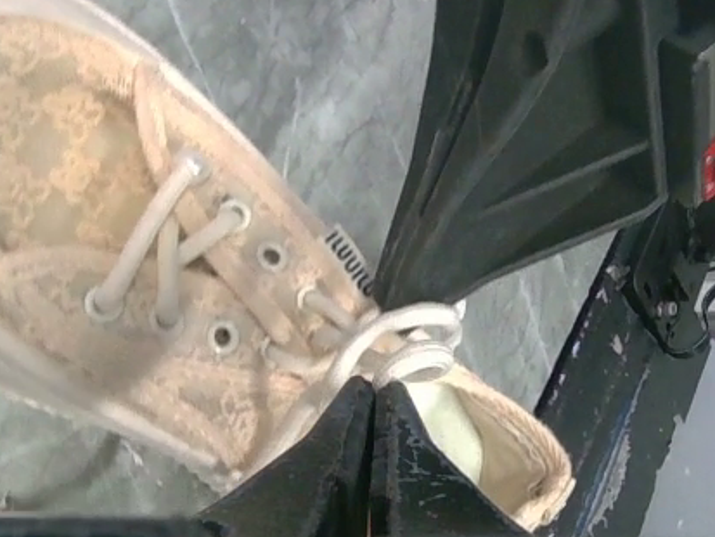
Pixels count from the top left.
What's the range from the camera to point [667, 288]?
437 mm.
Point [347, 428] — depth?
113 mm.
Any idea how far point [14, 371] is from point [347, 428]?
94 mm.
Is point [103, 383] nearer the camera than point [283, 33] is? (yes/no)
Yes.
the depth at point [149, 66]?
196 mm.
